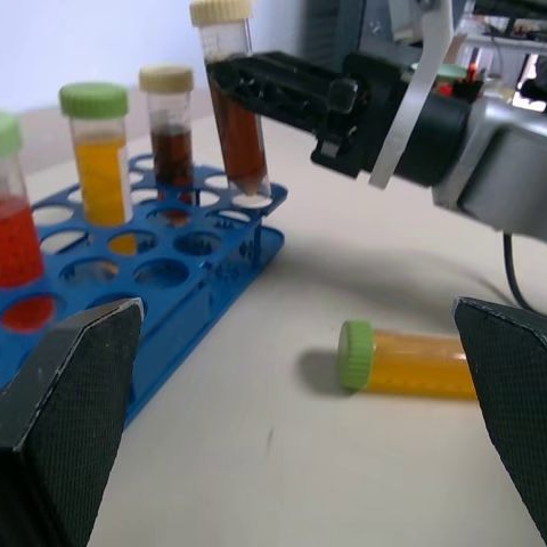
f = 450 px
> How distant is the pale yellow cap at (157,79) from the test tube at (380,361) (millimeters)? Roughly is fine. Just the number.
210
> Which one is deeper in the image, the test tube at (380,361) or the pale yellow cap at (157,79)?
pale yellow cap
